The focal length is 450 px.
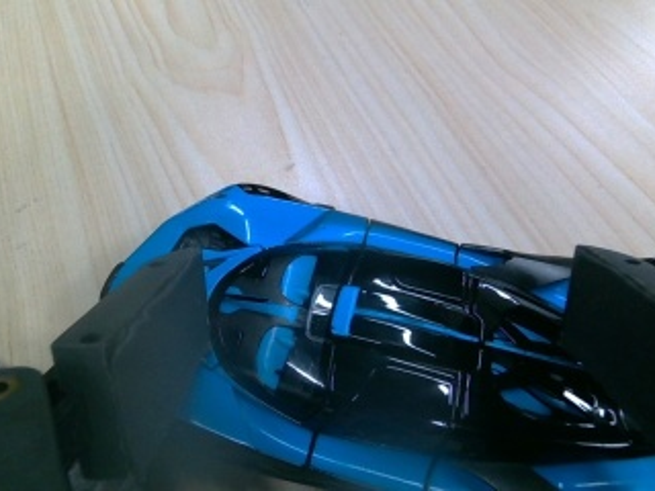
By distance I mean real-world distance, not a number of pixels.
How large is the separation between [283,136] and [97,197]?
6.6 centimetres

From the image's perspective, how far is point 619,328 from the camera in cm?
7.2

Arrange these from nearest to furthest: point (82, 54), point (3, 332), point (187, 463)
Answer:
point (187, 463)
point (3, 332)
point (82, 54)

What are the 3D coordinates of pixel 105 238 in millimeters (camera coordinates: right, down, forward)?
(-69, -2, 142)

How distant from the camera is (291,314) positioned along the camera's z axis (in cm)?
10.4

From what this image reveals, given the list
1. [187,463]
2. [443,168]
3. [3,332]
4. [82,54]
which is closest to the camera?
[187,463]

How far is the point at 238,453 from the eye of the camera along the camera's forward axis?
0.09m

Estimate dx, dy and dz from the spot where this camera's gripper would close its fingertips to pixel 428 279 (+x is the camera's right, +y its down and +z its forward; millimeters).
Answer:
(10, 1, -11)

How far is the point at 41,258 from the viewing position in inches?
5.43

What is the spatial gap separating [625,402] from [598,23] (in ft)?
0.66

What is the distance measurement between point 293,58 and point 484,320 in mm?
140

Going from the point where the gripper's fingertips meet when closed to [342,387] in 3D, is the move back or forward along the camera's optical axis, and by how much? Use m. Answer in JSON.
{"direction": "back", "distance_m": 0.020}

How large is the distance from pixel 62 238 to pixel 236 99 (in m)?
0.08

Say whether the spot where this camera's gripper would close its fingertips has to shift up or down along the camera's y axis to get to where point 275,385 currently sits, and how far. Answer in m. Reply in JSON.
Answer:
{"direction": "down", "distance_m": 0.024}

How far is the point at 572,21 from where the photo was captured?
0.20 metres

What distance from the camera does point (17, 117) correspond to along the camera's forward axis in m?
0.17

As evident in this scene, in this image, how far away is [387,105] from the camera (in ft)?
0.57

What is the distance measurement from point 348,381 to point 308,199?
0.07 m

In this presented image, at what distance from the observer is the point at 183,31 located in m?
0.19

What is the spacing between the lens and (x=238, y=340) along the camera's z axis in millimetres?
102

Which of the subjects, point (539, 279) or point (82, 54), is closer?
point (539, 279)

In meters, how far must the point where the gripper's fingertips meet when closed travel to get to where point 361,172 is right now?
0.06

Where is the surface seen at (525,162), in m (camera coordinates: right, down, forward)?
(0.073, -0.030, 0.160)

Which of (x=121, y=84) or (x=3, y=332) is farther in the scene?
(x=121, y=84)

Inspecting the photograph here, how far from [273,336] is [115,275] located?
3.9 cm

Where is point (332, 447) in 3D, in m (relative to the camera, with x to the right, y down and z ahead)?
(0.001, 0.041, 0.091)
